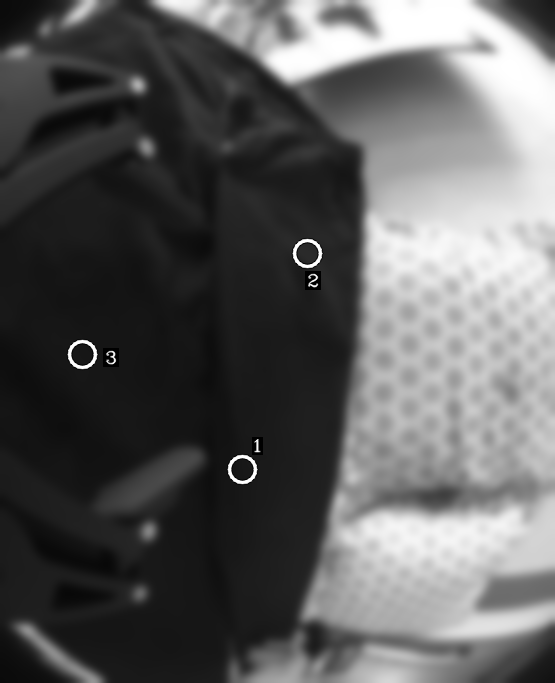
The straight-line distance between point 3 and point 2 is 8.4 in.
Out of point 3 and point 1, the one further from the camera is point 1.
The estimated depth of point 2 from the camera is 9.7 in.
